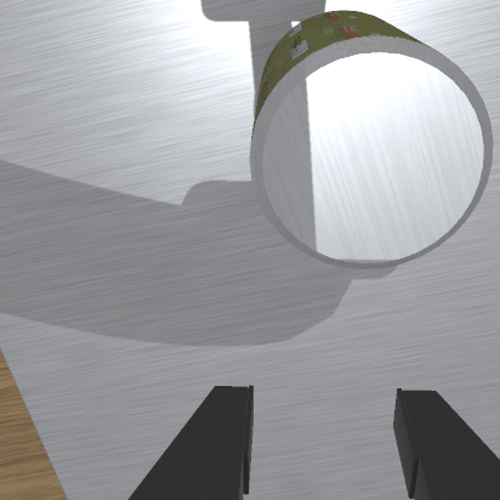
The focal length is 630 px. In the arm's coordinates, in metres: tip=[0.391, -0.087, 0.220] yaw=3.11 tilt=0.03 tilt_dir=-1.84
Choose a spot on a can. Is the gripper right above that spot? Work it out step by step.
Can: pixel (367, 142)
Spot straight below the gripper: (300, 164)
Gap right in the picture ≈ 0.016 m
Gap up in the picture ≈ 0.042 m
Picture right, in the arm's axes = (cos(yaw), sin(yaw)) = (cos(3.11), sin(3.11)) = (-1.000, 0.032)
Picture up, in the arm's axes = (-sin(yaw), cos(yaw)) = (-0.032, -1.000)
Move = gap right × picture right + gap up × picture up = 0.016 × (-1.000, 0.032) + 0.042 × (-0.032, -1.000) = (-0.017, -0.041) m
Target = tip + move = (0.391, -0.087) + (-0.017, -0.041) = (0.374, -0.128) m
Length of the move = √((-0.017)² + (-0.041)²) = 0.044 m
Lined up (within 0.02 m)? 0.044 ≥ 0.02, so no
